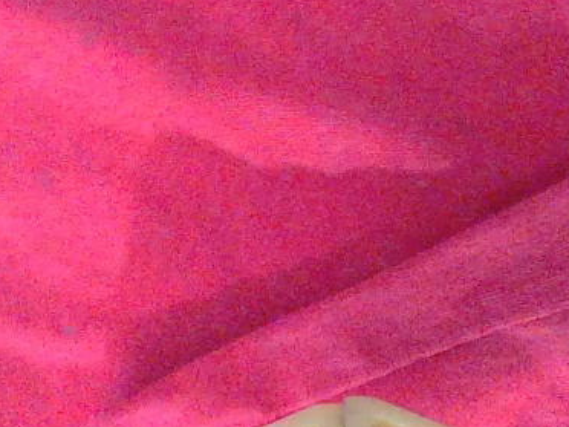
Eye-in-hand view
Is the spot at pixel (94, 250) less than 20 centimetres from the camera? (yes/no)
Yes.
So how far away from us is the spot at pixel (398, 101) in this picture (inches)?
4.2 inches.
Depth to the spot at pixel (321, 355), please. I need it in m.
0.115 metres.
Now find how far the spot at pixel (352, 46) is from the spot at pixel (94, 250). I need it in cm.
7.4 centimetres.
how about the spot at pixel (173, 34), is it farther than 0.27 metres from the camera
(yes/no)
No.
